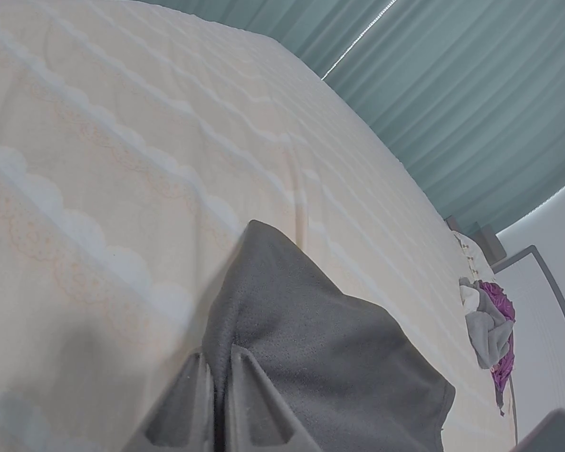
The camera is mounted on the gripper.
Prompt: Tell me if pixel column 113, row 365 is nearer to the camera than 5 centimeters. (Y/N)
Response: N.

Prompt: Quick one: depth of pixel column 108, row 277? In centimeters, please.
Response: 8.7 centimeters.

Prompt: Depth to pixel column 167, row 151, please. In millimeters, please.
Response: 151 millimeters.

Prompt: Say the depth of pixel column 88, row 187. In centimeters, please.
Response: 9.9 centimeters.

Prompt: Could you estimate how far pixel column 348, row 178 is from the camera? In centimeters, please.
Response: 39.9 centimeters.

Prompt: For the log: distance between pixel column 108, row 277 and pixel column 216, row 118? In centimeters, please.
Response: 18.9 centimeters.

